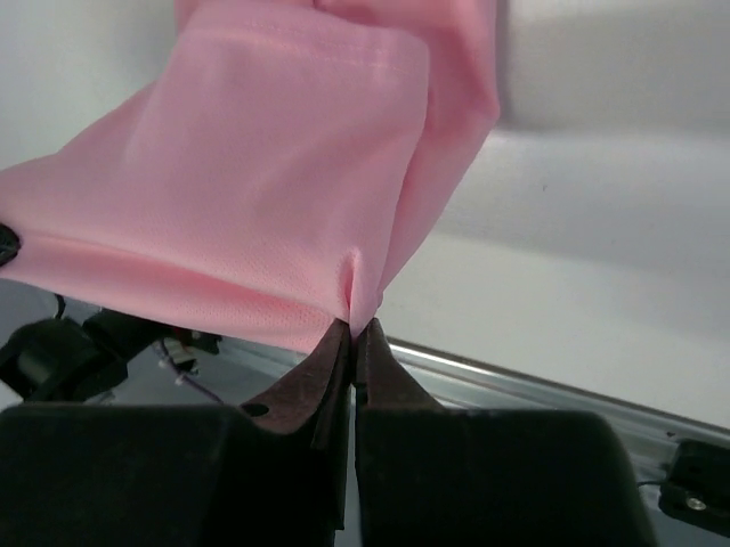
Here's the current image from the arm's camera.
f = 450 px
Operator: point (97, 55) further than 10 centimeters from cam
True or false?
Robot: true
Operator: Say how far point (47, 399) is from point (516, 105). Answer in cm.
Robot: It's about 43.7 centimeters.
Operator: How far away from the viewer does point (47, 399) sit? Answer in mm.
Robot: I'd say 386 millimeters.
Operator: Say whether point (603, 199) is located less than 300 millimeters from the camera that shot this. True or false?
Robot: true
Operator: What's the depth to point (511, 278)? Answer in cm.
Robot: Maybe 27.3 centimeters.
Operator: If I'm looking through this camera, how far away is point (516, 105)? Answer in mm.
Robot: Roughly 219 millimeters.
